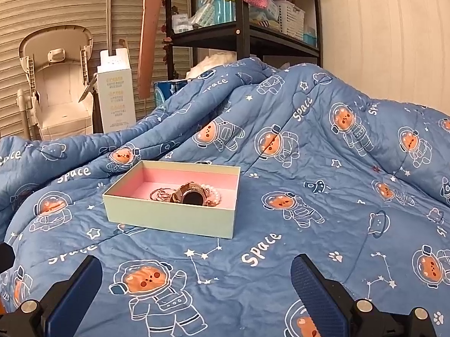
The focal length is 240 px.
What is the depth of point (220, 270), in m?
0.269
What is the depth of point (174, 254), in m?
0.295
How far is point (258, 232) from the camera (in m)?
0.330
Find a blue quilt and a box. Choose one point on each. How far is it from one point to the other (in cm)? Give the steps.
Blue quilt: pixel (386, 191), depth ≈ 39.8 cm
Box: pixel (128, 204), depth ≈ 33.7 cm
Difference in the image plane ≈ 52.3 cm
Depth difference = 39.8 - 33.7 = 6.1 cm
Total distance = √(difference in the image plane² + depth difference²) = √(52.3² + 6.1²) = 52.7 cm
